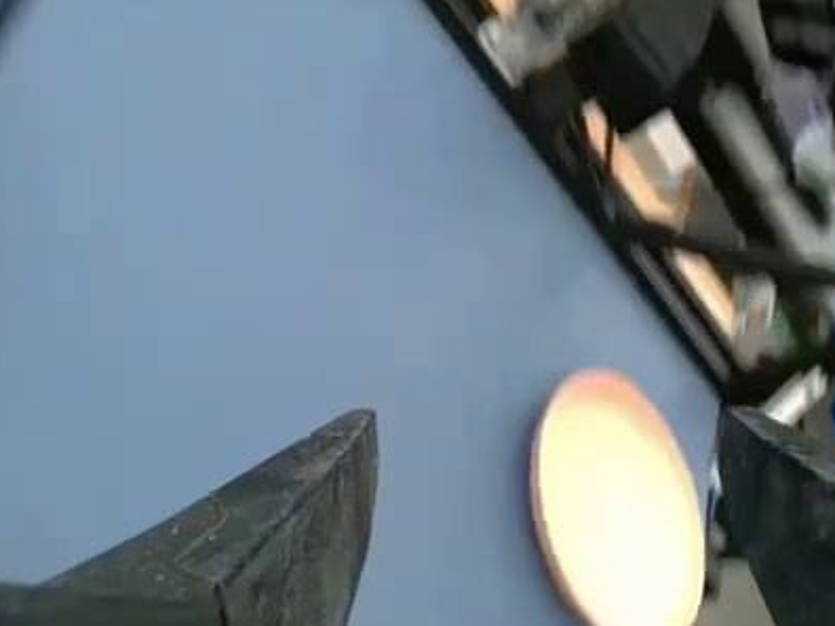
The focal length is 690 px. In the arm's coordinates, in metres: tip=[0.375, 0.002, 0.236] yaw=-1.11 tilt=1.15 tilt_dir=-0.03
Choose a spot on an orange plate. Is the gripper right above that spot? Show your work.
Orange plate: at (614, 490)
Spot straight below the gripper: (64, 619)
Error right in the picture ≈ 0.330 m
Error up in the picture ≈ 0.129 m
Picture right, in the arm's axes = (cos(yaw), sin(yaw)) = (cos(-1.11), sin(-1.11)) = (0.445, -0.896)
Picture up, in the arm's axes = (-sin(yaw), cos(yaw)) = (0.896, 0.445)
Move = error right · picture right + error up · picture up = 0.330 · (0.445, -0.896) + 0.129 · (0.896, 0.445) = (0.262, -0.238) m
Goal = tip + move = (0.375, 0.002) + (0.262, -0.238) = (0.637, -0.236) m
Length of the move = √(0.262² + (-0.238)²) = 0.354 m
Lined up (within 0.02 m)? 0.354 ≥ 0.02, so no
